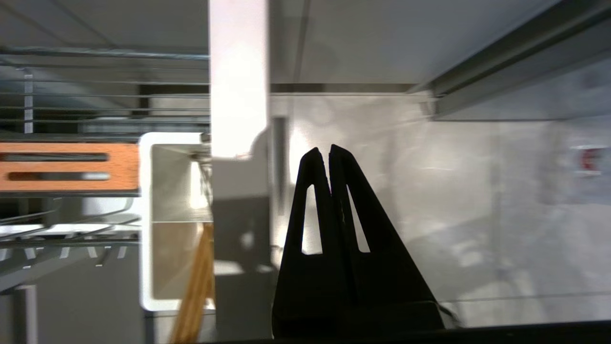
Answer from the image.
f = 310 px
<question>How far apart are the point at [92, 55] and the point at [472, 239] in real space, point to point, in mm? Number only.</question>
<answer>997</answer>
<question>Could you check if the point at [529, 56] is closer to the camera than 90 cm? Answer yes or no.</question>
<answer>Yes.</answer>
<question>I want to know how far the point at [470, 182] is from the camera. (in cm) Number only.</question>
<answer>88.6</answer>
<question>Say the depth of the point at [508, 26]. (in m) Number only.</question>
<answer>0.474</answer>
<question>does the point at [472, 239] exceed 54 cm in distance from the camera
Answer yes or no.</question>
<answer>Yes.</answer>
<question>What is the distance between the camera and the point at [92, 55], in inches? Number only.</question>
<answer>18.7</answer>
